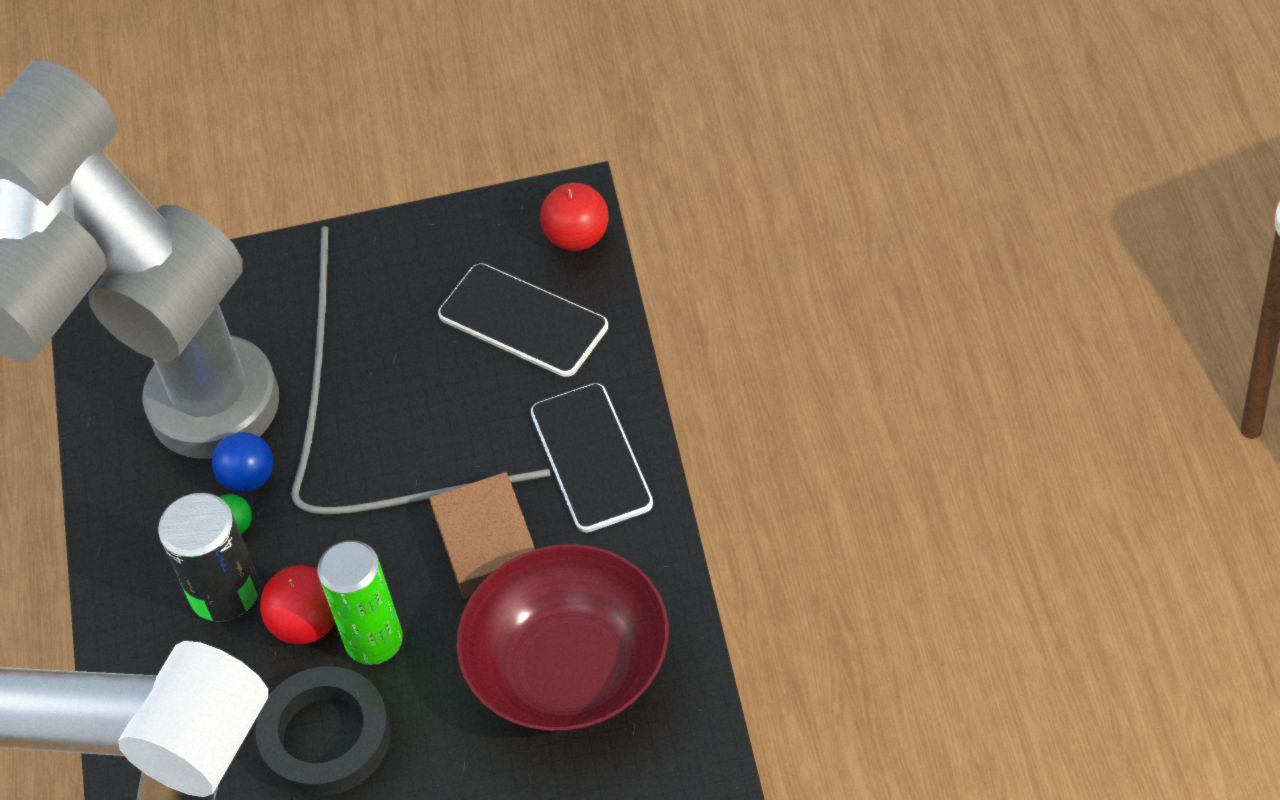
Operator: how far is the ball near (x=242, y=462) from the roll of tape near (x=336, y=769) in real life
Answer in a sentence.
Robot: I'd say 1.1 feet.
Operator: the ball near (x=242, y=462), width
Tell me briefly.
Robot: roughly 0.2 feet
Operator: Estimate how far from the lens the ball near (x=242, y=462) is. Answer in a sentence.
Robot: The ball near (x=242, y=462) sits about 7.8 feet away.
